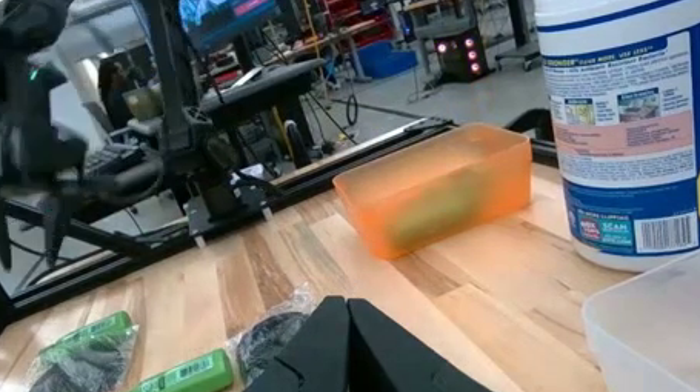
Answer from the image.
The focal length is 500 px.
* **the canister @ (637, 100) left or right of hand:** Right
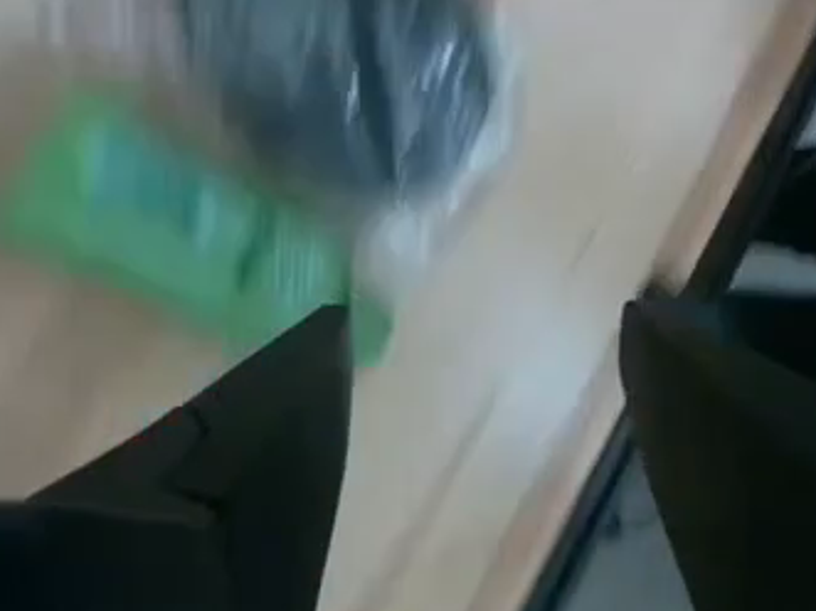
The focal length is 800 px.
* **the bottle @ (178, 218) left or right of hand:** Left
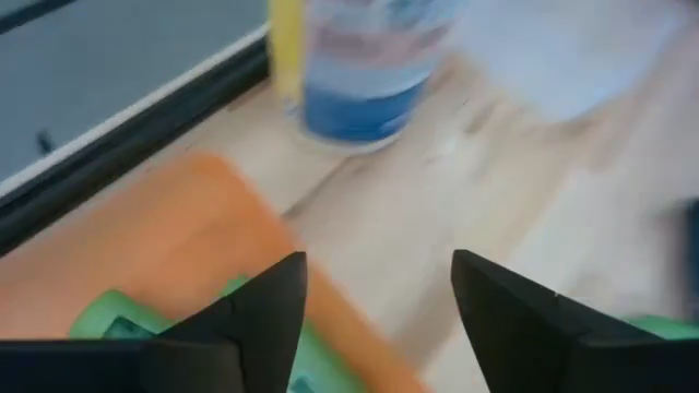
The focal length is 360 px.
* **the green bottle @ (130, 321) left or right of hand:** Left
